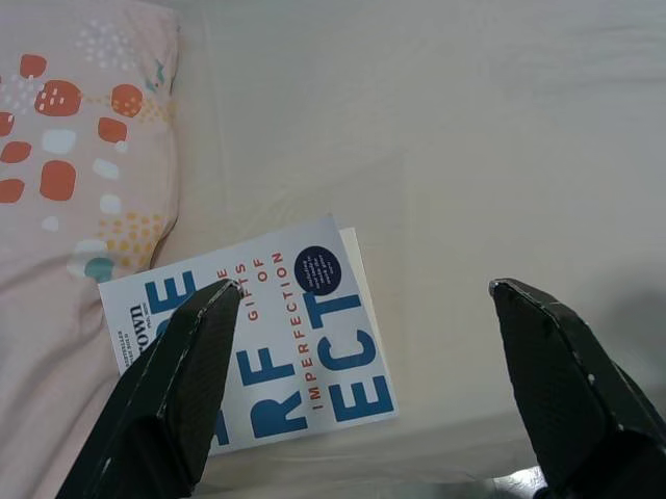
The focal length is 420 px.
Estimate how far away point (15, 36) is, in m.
0.385
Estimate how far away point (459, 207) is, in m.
0.341
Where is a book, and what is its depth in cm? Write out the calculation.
Pixel: (308, 374)
Endpoints: (224, 248), (271, 442)
Apparent size = √((271 − 224)² + (442 − 248)²) = 200 px
True size ≈ 14.4 cm
Depth = focal length × true size / apparent size = 420 × 14.4 / 200 = 30.2 cm
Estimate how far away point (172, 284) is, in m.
0.320
